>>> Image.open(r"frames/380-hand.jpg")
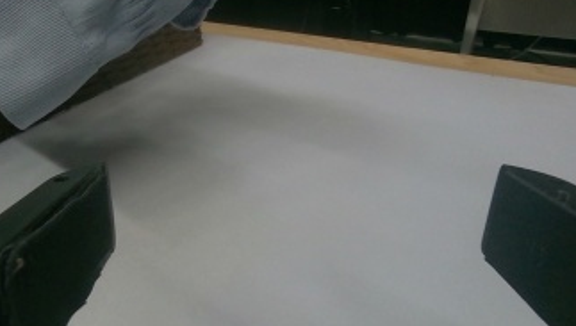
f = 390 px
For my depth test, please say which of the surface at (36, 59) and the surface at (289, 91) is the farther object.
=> surface at (289, 91)
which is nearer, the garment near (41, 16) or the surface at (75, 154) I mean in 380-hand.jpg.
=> garment near (41, 16)
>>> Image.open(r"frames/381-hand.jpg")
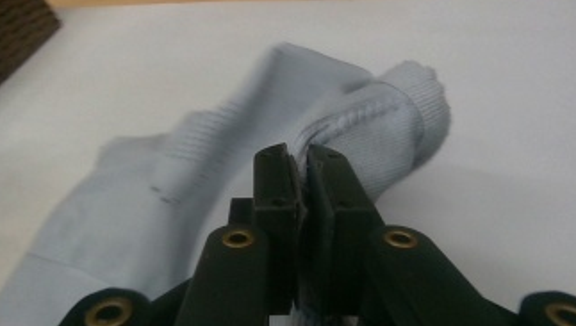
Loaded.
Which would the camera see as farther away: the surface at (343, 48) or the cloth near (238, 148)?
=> surface at (343, 48)
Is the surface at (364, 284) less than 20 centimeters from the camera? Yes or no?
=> Yes.
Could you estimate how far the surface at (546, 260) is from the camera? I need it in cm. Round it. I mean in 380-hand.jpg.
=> 7
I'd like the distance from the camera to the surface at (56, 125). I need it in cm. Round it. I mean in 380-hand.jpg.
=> 37
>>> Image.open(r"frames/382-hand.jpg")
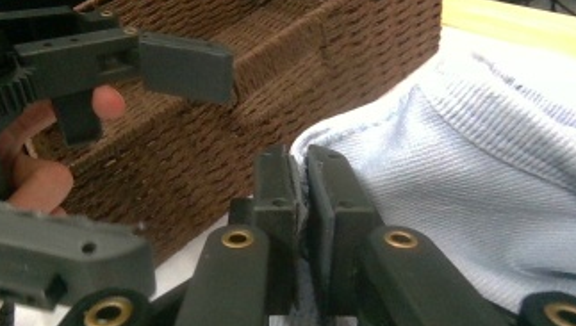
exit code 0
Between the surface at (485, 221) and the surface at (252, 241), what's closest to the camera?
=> surface at (252, 241)
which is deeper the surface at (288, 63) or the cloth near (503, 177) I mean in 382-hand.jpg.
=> surface at (288, 63)
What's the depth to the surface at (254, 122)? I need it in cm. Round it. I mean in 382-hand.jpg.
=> 29
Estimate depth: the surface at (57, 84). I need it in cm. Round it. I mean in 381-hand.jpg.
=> 39
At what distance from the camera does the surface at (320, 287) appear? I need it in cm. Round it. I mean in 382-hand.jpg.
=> 8
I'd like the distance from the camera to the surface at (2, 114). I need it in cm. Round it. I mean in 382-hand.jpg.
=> 13
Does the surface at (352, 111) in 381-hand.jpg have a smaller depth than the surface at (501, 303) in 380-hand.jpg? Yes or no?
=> Yes.
